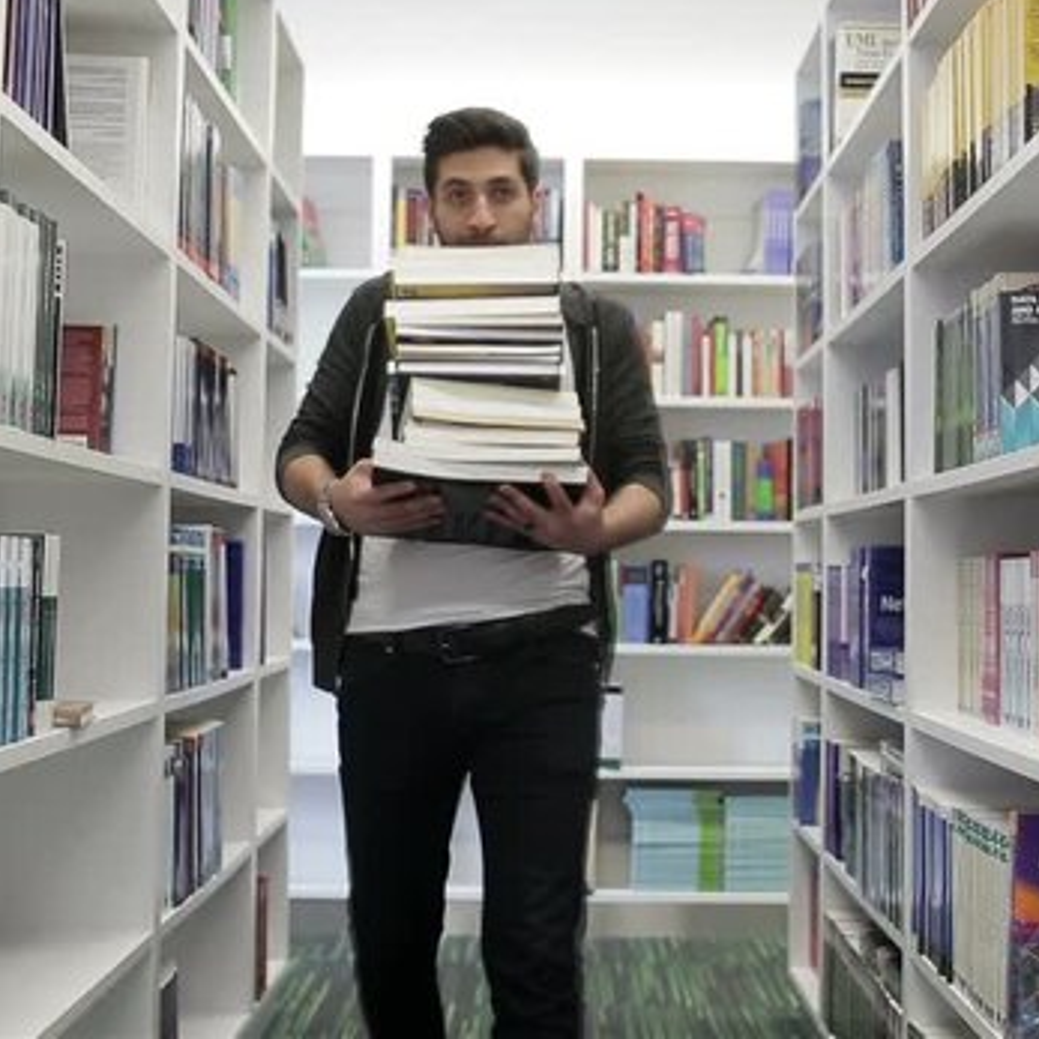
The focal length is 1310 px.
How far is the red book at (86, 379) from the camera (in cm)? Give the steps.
Endpoints: (92, 324), (87, 447)
Real size ≈ 18.8 cm
Apparent size = √((92 − 87)² + (447 − 324)²) = 123 px
Depth = focal length × real size / apparent size = 1310 × 18.8 / 123 = 200.2 cm
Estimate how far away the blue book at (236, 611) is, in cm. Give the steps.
Endpoints: (234, 538), (237, 669)
Real size ≈ 27.2 cm
Apparent size = √((237 − 234)² + (669 − 538)²) = 131 px
Depth = focal length × real size / apparent size = 1310 × 27.2 / 131 = 272.0 cm
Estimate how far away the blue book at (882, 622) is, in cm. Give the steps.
Endpoints: (882, 544), (885, 698)
Real size ≈ 27.6 cm
Apparent size = √((885 − 882)² + (698 − 544)²) = 154 px
Depth = focal length × real size / apparent size = 1310 × 27.6 / 154 = 234.8 cm
